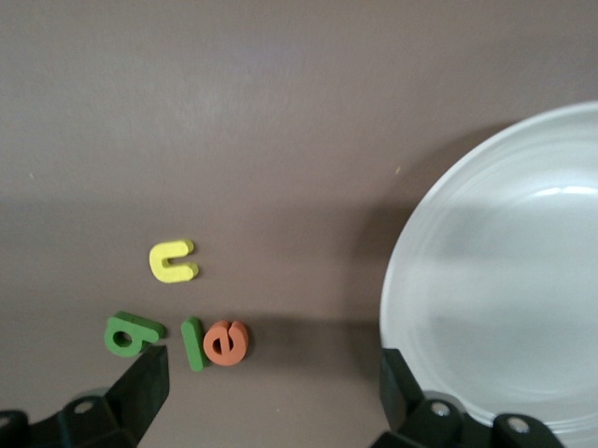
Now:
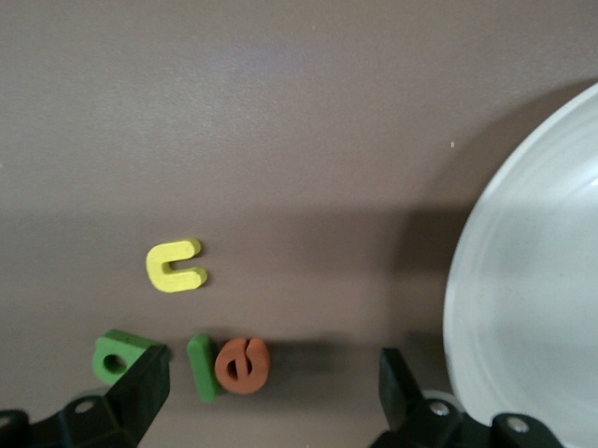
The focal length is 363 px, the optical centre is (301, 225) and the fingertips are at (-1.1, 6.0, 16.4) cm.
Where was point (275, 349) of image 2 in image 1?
[252, 329]
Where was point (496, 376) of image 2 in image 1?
[429, 355]
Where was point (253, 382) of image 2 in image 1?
[234, 356]
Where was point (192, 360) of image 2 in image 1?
[185, 338]
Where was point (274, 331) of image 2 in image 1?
[251, 315]
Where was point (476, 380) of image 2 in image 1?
[410, 357]
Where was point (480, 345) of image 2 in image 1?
[414, 325]
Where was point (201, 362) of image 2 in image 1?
[192, 339]
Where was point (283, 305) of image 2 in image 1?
[259, 293]
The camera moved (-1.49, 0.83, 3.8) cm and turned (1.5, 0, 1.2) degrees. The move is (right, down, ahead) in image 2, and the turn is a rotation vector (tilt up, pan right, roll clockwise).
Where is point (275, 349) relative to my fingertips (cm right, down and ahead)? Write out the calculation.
Same point in image 1: (252, 329)
Lens distortion: small
With the camera's turn undone = (252, 329) rotated by (-1.5, 0, -1.2) degrees = (254, 340)
Disparity in x = 254 - 275 = -21 px
Pixels from centre = 254 - 301 = -47 px
Depth = (focal length × move right - pixels from centre × move ahead) / disparity = (363 × (-1.49) - (-47) × 3.8) / (-21) = (-540.87 - (-178.6)) / (-21) = -362.27 / (-21) = 17.3 cm
Right of the camera = (x - centre x) × depth / focal length = (275 - 301) × 17.3 / 363 = -1.2 cm
Down from the camera = (y - centre y) × depth / focal length = (349 - 225) × 17.3 / 363 = 5.9 cm
From the fingertips = (right, down, depth) - fingertips = (-1.2, 5.9, 17.3) - (-1.1, 6.0, 16.4) = (-0.1, -0.1, 0.9) cm
If I closed now, would that point be between the fingertips? maybe
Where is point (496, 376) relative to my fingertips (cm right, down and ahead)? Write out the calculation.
Same point in image 1: (429, 355)
Lens distortion: small
With the camera's turn undone = (429, 355) rotated by (-1.5, 0, -1.2) degrees = (433, 363)
Disparity in x = 433 - 496 = -63 px
Pixels from centre = 433 - 301 = 132 px
Depth = (focal length × move right - pixels from centre × move ahead) / disparity = (363 × (-1.49) - 132 × 3.8) / (-63) = (-540.87 - 501.6) / (-63) = -1042.47 / (-63) = 16.5 cm
Right of the camera ≈ 9.0 cm
Down from the camera ≈ 7.0 cm
From the fingertips = (right, down, depth) - fingertips = (9.0, 7.0, 16.5) - (-1.1, 6.0, 16.4) = (10.1, 1.0, 0.1) cm
If I closed now, would that point be between the fingertips? no
